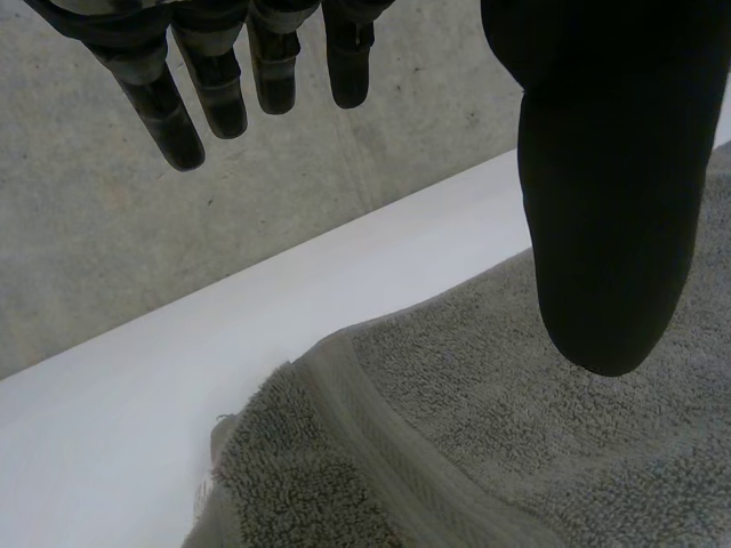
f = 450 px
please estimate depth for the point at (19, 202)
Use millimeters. approximately 497 millimetres
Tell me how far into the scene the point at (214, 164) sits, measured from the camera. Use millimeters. approximately 569 millimetres
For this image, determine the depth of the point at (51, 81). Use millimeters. approximately 483 millimetres
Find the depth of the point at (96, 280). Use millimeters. approximately 545 millimetres
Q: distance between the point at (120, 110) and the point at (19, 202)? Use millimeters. approximately 152 millimetres
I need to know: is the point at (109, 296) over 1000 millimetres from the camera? no
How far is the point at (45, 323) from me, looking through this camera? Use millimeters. approximately 534 millimetres
